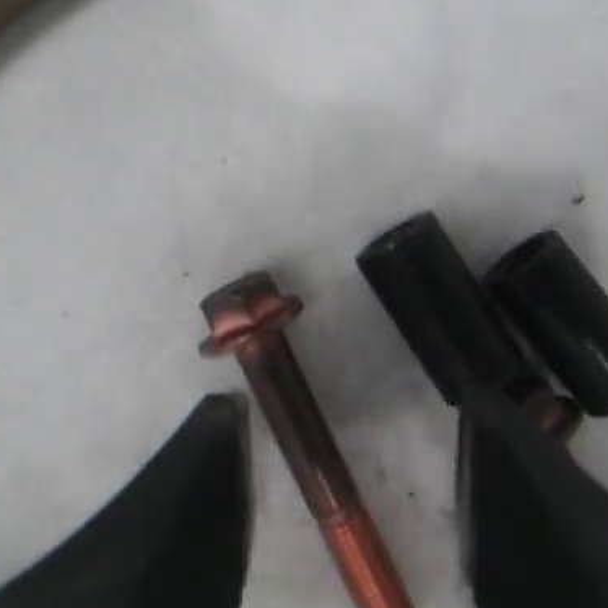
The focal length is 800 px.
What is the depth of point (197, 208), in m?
0.156
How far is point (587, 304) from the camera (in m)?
0.153
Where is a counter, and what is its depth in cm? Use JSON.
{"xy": [70, 291], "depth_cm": 15.0}
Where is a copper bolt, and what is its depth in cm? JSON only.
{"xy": [314, 472], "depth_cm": 14.9}
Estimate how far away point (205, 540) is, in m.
0.088
